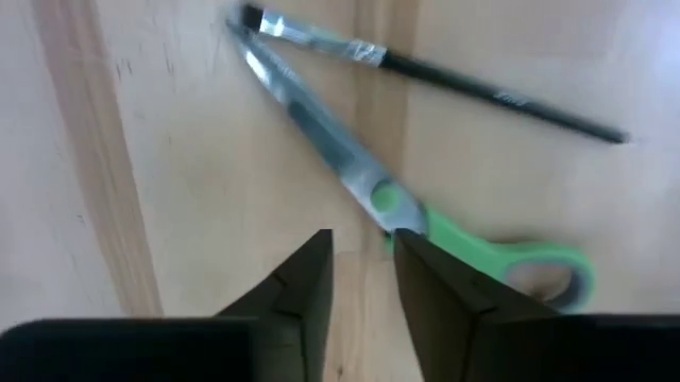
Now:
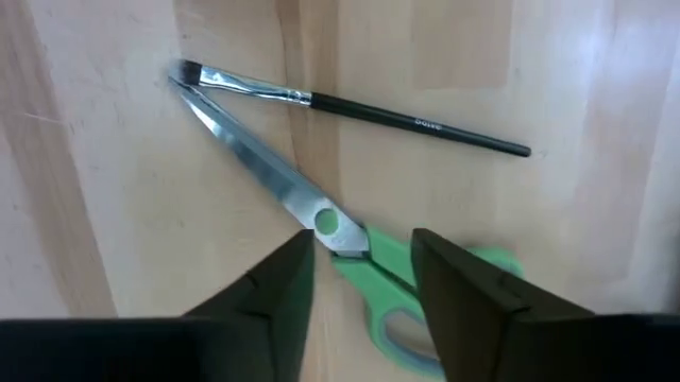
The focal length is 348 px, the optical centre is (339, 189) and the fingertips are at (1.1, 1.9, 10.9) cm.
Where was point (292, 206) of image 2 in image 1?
[347, 178]
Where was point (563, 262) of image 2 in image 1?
[639, 268]
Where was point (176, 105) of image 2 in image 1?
[231, 54]
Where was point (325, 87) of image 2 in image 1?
[399, 43]
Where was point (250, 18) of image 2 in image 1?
out of view
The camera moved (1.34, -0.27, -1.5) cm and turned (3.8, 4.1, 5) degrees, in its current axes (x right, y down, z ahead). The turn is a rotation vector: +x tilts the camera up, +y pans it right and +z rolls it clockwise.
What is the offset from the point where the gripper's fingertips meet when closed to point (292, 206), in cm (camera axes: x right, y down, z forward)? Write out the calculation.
Match in image 1: (347, 178)
Lens distortion: small
Without the rotation = (347, 178) rotated by (-3.8, -4.1, -5) degrees = (322, 202)
Parallax in x = 322 - 292 = 30 px
Pixels from centre = 322 - 339 = -17 px
Depth = (focal length * move right - pixels from centre * move ahead) / parallax = (348 * 1.34 - (-17) * (-1.5)) / 30 = (466.32 - 25.5) / 30 = 440.82 / 30 = 14.7 cm
Right of the camera = (x - centre x) * depth / focal length = (292 - 339) * 14.7 / 348 = -2.0 cm
Down from the camera = (y - centre y) * depth / focal length = (206 - 189) * 14.7 / 348 = 0.7 cm
From the fingertips = (right, down, depth) - fingertips = (-2.0, 0.7, 14.7) - (1.1, 1.9, 10.9) = (-3.1, -1.2, 3.8) cm
Is that point where the fingertips would close? no
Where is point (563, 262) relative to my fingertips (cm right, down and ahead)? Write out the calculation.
Match in image 1: (639, 268)
Lens distortion: small
Without the rotation = (639, 268) rotated by (-3.8, -4.1, -5) degrees = (608, 263)
Parallax in x = 608 - 563 = 45 px
Pixels from centre = 608 - 339 = 269 px
Depth = (focal length * move right - pixels from centre * move ahead) / parallax = (348 * 1.34 - 269 * (-1.5)) / 45 = (466.32 - (-403.5)) / 45 = 869.82 / 45 = 19.3 cm
Right of the camera: about 12.6 cm
Down from the camera: about 4.1 cm
From the fingertips = (right, down, depth) - fingertips = (12.6, 4.1, 19.3) - (1.1, 1.9, 10.9) = (11.5, 2.2, 8.4) cm
Is that point where the fingertips would close? no
